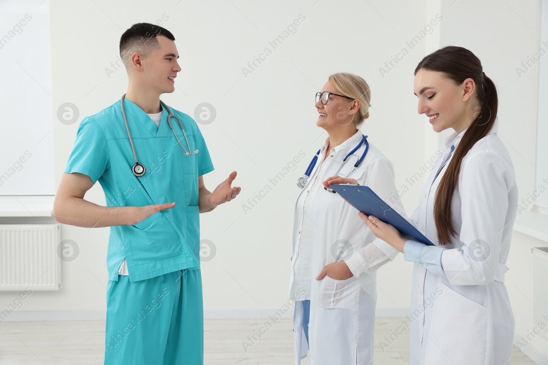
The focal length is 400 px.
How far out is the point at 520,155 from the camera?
297 cm

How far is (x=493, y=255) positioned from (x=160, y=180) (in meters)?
1.10

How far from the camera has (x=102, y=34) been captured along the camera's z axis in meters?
3.23

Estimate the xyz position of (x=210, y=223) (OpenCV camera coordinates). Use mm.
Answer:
(-531, 339, 3346)

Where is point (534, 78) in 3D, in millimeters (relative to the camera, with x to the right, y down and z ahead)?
(1900, -758, 2932)

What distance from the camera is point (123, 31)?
3.22 m

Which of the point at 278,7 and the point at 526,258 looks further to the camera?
the point at 278,7

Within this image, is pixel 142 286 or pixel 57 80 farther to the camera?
pixel 57 80

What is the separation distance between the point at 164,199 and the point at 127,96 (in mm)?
442

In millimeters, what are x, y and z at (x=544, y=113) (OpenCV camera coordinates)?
(1949, -496, 2900)

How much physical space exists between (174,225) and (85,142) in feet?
1.41

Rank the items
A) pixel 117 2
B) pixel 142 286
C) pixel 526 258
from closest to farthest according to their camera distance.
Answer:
pixel 142 286, pixel 526 258, pixel 117 2

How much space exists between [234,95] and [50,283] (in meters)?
2.14

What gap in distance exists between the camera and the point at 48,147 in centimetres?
352

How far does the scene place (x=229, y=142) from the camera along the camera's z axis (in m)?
3.31

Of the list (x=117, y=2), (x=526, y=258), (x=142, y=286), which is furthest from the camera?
(x=117, y=2)

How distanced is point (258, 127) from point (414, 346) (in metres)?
2.30

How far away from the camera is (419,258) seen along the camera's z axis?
115 cm

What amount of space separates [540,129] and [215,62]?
98.6 inches

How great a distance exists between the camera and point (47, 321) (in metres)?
3.35

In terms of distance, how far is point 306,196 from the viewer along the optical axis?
5.89 ft

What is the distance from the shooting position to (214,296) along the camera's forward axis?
11.1 ft

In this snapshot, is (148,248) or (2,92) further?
(2,92)
